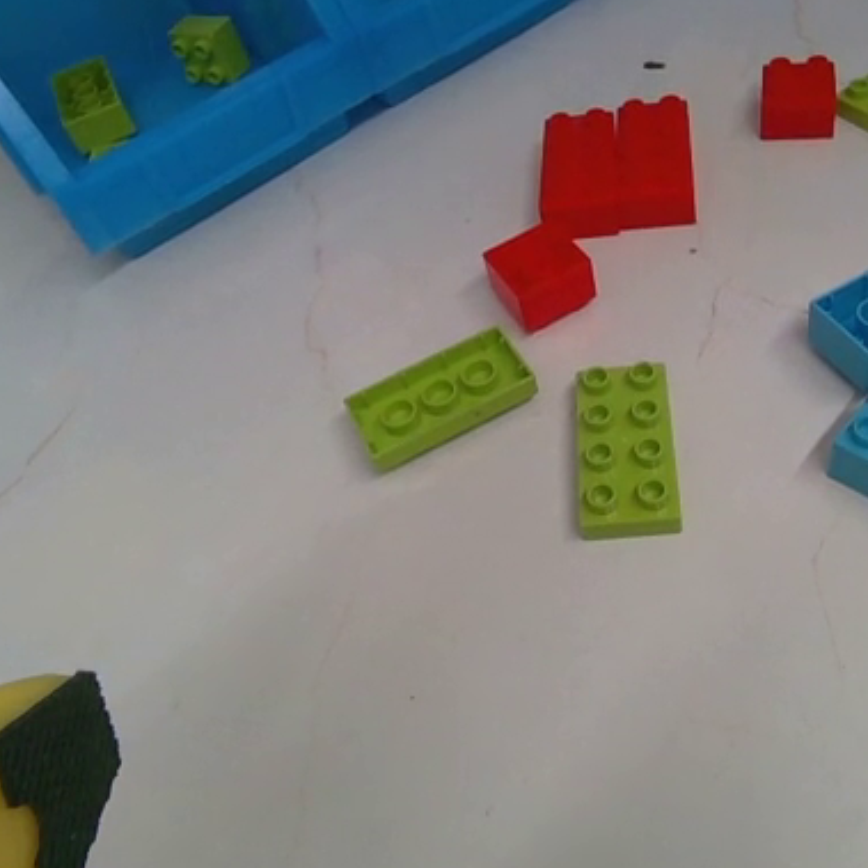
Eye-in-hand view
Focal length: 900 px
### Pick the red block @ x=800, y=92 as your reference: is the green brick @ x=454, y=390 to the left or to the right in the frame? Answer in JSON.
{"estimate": "left"}

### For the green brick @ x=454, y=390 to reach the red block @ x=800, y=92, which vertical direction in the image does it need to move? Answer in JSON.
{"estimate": "up"}

